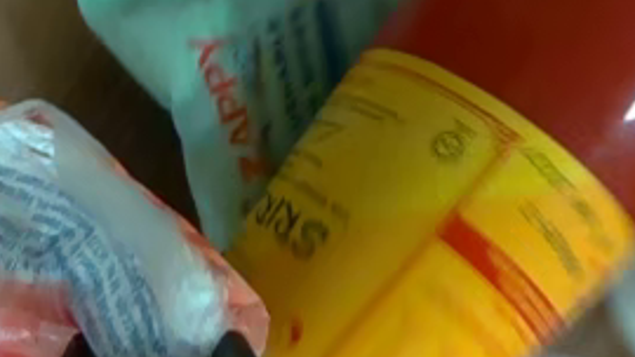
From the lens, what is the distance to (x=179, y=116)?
0.161 meters

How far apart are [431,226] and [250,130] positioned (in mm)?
51

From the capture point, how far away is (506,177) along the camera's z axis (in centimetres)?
13.7

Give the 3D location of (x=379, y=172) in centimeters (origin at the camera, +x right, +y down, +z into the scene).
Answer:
(1.0, -0.1, 14.0)

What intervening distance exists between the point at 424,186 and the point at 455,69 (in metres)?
0.022

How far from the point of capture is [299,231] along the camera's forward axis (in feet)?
0.465

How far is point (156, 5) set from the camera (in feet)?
0.520

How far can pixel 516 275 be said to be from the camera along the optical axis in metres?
0.139

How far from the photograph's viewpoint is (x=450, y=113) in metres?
0.139

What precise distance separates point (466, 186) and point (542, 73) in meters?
0.023

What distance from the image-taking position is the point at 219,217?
0.168 metres

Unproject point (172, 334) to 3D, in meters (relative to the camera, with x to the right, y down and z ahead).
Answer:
(-0.015, 0.016, 0.081)

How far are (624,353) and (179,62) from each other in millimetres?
148

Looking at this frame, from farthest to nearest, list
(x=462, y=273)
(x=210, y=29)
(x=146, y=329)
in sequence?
(x=210, y=29), (x=462, y=273), (x=146, y=329)

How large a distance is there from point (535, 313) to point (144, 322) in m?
0.083

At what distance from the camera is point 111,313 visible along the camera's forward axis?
0.079 meters

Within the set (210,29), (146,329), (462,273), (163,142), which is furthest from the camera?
(163,142)

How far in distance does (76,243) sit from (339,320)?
6.5 cm

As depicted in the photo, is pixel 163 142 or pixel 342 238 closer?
pixel 342 238

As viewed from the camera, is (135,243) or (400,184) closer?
(135,243)

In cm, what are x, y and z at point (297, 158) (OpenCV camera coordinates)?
(-0.4, -0.4, 15.2)

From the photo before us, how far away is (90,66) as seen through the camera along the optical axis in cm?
17.9
